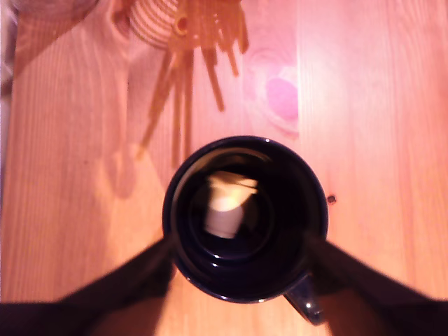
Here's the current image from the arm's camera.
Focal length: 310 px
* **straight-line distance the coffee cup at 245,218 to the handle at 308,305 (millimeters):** 72
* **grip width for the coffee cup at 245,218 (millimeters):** 82
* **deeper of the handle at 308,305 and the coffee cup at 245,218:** coffee cup
